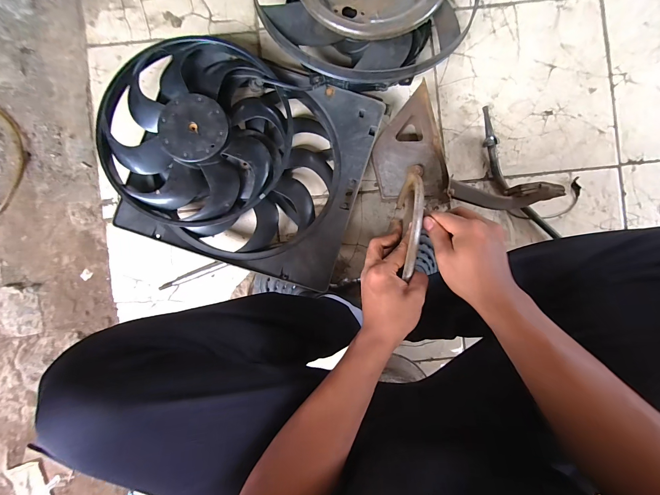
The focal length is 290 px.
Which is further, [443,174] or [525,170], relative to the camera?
[525,170]

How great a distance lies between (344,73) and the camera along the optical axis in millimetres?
548

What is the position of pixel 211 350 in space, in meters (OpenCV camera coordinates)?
(-0.133, 0.115, 0.320)

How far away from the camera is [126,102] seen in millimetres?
555

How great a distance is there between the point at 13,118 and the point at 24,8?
22.2 cm

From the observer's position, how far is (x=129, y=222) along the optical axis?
0.574 m

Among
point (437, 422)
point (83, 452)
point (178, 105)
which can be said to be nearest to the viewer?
point (83, 452)

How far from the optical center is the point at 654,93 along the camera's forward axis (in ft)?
2.127

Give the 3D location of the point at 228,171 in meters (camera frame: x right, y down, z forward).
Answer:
(-0.203, -0.151, 0.573)

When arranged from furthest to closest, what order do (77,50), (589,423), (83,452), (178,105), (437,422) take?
1. (77,50)
2. (178,105)
3. (437,422)
4. (589,423)
5. (83,452)

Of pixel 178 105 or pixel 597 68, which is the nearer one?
pixel 178 105

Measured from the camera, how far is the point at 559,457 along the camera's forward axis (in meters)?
0.283

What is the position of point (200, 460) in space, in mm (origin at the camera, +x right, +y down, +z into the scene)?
(-129, 212, 285)

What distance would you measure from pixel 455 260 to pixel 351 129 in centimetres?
38.1

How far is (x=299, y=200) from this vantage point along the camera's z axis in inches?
24.99

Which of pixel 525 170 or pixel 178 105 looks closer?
pixel 178 105

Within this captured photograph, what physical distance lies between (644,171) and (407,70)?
603 millimetres

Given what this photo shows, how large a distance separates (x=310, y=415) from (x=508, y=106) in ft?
2.450

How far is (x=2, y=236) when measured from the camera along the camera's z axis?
61.9 centimetres

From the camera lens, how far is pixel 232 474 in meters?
0.299

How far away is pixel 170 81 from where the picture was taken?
564 millimetres

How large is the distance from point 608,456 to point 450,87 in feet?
2.249

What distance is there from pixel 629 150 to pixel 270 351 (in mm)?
884
